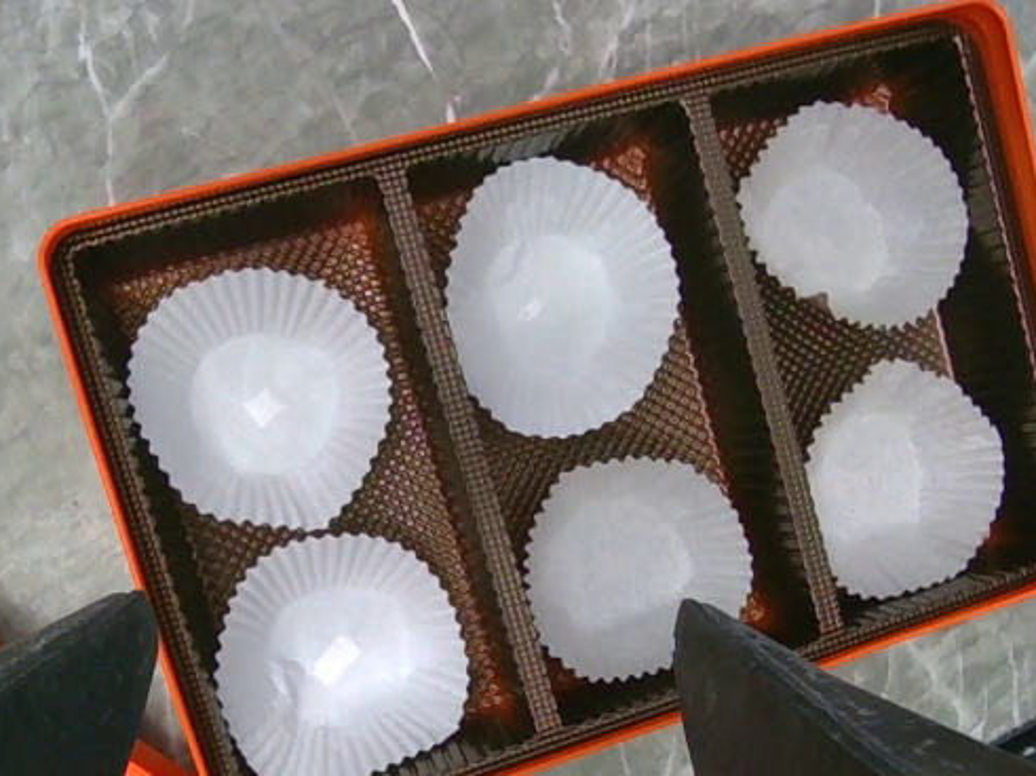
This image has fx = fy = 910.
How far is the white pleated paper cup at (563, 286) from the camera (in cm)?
31.1
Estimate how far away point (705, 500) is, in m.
0.321
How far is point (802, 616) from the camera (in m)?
0.315
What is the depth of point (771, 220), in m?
0.327
